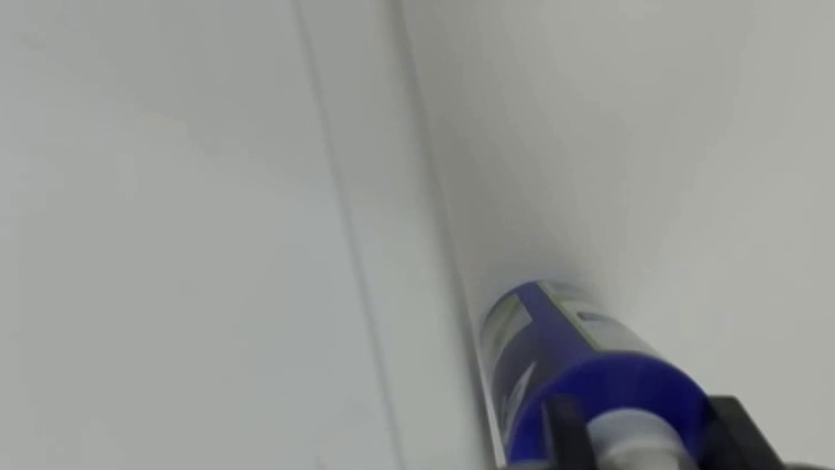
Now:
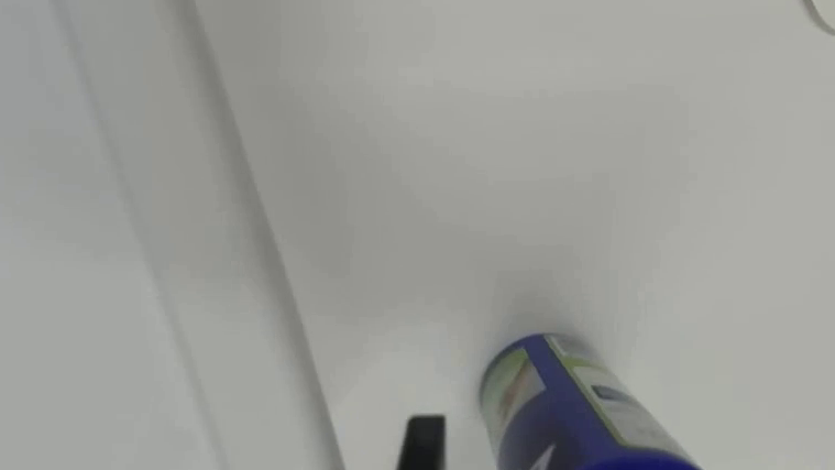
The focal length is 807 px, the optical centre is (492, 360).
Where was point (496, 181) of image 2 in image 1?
[644, 209]
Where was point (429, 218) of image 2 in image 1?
[579, 239]
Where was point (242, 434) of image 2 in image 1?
[412, 411]
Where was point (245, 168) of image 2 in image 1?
[436, 188]
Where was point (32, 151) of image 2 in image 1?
[273, 165]
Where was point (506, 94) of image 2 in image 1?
[661, 130]
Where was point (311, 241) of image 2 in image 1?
[472, 253]
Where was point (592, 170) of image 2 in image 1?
[736, 204]
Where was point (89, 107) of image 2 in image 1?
[320, 132]
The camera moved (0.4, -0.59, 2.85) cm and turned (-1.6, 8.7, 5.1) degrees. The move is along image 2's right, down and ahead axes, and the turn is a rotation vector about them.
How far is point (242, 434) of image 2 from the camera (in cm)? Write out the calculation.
Match in image 1: (412, 411)
Lens distortion: small
With the camera's turn undone = (412, 411) rotated by (1.6, -8.7, -5.1) degrees = (290, 402)
Shift in x = 290 − 242 = 48 px
Pixels from centre = 290 − 492 = -202 px
Depth = (focal length × move right − pixels from centre × move ahead) ÷ shift = (807 × 0.4 − (-202) × 2.85) ÷ 48 = (322.8 − (-575.7)) ÷ 48 = 898.5 ÷ 48 = 18.7 cm
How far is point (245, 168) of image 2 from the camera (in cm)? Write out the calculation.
Match in image 1: (436, 188)
Lens distortion: small
With the camera's turn undone = (436, 188) rotated by (1.6, -8.7, -5.1) degrees = (293, 171)
Shift in x = 293 − 245 = 48 px
Pixels from centre = 293 − 492 = -199 px
Depth = (focal length × move right − pixels from centre × move ahead) ÷ shift = (807 × 0.4 − (-199) × 2.85) ÷ 48 = (322.8 − (-567.15)) ÷ 48 = 889.95 ÷ 48 = 18.5 cm
